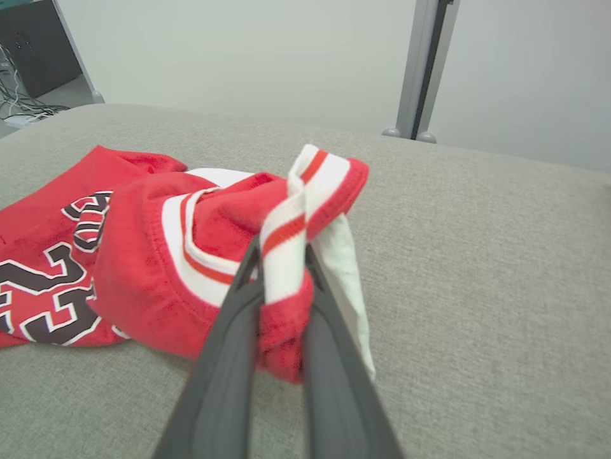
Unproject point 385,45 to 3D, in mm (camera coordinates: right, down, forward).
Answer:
(145, -337, 569)

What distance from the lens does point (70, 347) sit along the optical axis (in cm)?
19.2

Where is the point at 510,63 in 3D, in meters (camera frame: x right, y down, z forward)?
(0.336, -0.274, 0.520)

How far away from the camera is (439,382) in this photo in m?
0.172

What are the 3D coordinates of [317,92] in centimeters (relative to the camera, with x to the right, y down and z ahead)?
(2.4, -29.9, 67.5)

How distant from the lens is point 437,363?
0.179 m

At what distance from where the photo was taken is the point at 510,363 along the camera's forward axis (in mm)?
179

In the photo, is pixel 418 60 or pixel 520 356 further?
pixel 418 60

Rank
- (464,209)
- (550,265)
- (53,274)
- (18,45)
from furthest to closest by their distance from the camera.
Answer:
(18,45), (464,209), (550,265), (53,274)

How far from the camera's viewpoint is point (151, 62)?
2.619ft

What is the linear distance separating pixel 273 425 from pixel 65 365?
14.0cm

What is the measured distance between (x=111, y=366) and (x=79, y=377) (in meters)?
0.021

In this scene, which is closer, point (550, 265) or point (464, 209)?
point (550, 265)

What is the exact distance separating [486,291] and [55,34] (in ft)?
8.042

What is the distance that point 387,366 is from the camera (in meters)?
0.179

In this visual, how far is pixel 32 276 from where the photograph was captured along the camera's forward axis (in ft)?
0.668

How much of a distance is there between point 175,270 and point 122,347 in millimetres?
113

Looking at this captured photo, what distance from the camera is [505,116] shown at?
57.4cm

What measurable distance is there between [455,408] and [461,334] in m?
0.043

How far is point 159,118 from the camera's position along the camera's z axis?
0.464m

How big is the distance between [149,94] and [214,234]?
37.65 inches

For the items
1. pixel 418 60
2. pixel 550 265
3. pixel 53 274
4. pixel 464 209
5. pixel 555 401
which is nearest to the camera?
pixel 555 401
